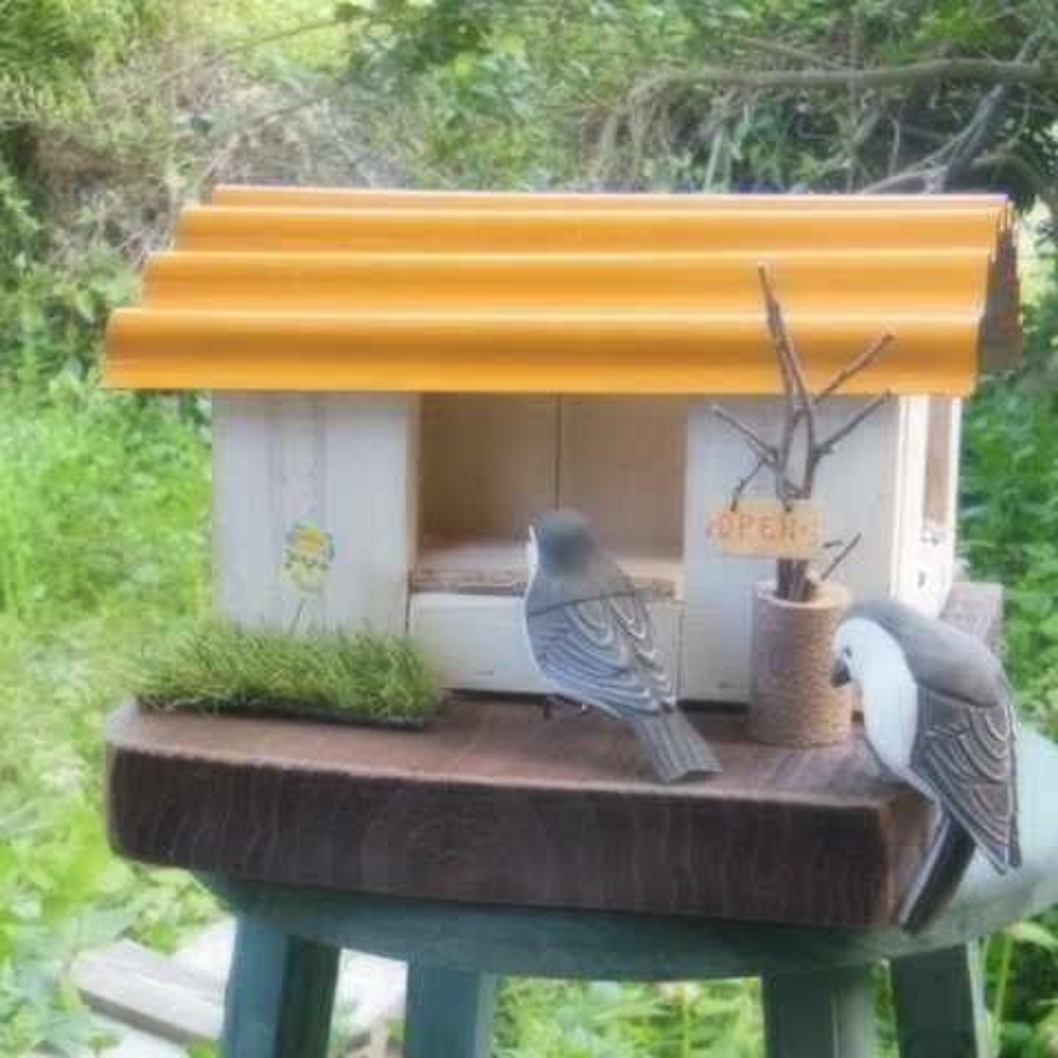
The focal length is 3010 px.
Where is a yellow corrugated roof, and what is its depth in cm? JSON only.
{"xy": [563, 294], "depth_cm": 129.8}
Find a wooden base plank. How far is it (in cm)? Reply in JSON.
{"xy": [516, 812], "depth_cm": 119.7}
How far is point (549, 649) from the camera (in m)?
1.241
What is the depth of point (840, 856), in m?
1.173
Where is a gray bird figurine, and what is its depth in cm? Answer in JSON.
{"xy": [935, 737], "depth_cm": 116.2}
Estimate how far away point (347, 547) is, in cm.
131.7
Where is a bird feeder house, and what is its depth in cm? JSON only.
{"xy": [563, 393], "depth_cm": 134.6}
